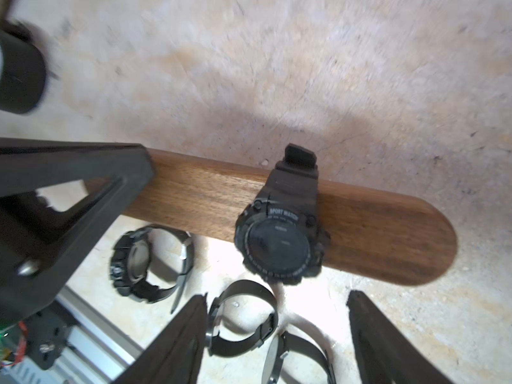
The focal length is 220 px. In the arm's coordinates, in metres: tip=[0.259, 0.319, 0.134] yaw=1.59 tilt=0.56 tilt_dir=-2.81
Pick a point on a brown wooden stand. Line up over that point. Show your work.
Brown wooden stand: pixel (393, 237)
Spot straight below the gripper: (286, 286)
Error right in the picture ≈ 0.060 m
Error up in the picture ≈ 0.026 m
Picture right, in the arm's axes = (cos(yaw), sin(yaw)) = (cos(1.59), sin(1.59)) = (-0.019, 1.000)
Picture up, in the arm's axes = (-sin(yaw), cos(yaw)) = (-1.000, -0.019)
Move = error right · picture right + error up · picture up = 0.060 · (-0.019, 1.000) + 0.026 · (-1.000, -0.019) = (-0.027, 0.060) m
New position = tip + move = (0.259, 0.319) + (-0.027, 0.060) = (0.232, 0.379) m
Length of the move = √((-0.027)² + 0.060²) = 0.066 m
Lined up before moving (within 0.02 m)? 0.066 ≥ 0.02, so no
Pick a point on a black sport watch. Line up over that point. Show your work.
Black sport watch: pixel (283, 240)
Spot straight below the gripper: (286, 286)
Error right in the picture ≈ -0.001 m
Error up in the picture ≈ 0.026 m
Picture right, in the arm's axes = (cos(yaw), sin(yaw)) = (cos(1.59), sin(1.59)) = (-0.019, 1.000)
Picture up, in the arm's axes = (-sin(yaw), cos(yaw)) = (-1.000, -0.019)
Move = error right · picture right + error up · picture up = -0.001 · (-0.019, 1.000) + 0.026 · (-1.000, -0.019) = (-0.026, -0.001) m
New position = tip + move = (0.259, 0.319) + (-0.026, -0.001) = (0.233, 0.318) m
Length of the move = √((-0.026)² + (-0.001)²) = 0.026 m
Lined up before moving (within 0.02 m)? 0.026 ≥ 0.02, so no
